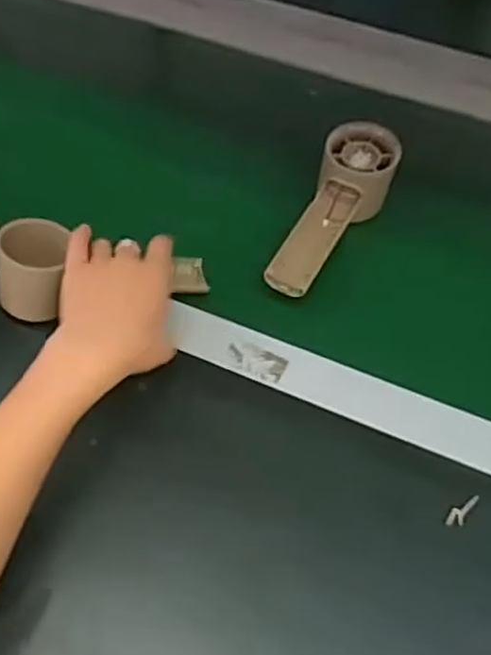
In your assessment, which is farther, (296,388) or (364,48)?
(364,48)

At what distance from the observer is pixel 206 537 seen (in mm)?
435

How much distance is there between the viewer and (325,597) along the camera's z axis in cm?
42.3

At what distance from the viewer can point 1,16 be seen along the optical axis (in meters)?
0.73

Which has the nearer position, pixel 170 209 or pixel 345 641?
pixel 345 641

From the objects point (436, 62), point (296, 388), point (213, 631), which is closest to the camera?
point (213, 631)

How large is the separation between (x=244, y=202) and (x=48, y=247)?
1.120 ft

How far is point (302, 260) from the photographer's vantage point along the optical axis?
0.53 m

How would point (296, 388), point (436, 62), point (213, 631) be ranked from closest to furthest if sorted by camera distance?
point (213, 631) < point (296, 388) < point (436, 62)

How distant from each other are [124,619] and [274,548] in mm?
107

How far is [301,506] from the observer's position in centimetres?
44.2

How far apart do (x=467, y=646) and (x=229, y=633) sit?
146mm

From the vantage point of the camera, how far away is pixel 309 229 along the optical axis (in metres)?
0.54

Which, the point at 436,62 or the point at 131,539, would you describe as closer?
the point at 131,539

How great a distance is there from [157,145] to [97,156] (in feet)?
0.21

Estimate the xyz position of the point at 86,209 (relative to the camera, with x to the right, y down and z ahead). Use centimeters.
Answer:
(-17.7, -12.7, 75.6)

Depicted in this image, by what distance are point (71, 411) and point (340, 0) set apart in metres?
0.78

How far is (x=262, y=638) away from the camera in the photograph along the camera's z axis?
411 mm

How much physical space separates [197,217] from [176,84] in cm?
13.8

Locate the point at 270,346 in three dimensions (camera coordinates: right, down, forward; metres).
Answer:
(0.017, 0.017, 0.513)

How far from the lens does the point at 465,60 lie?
72.1 cm

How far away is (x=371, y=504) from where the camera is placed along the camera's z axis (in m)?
0.44

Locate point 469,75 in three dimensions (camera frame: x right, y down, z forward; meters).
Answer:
(0.212, -0.236, 0.726)
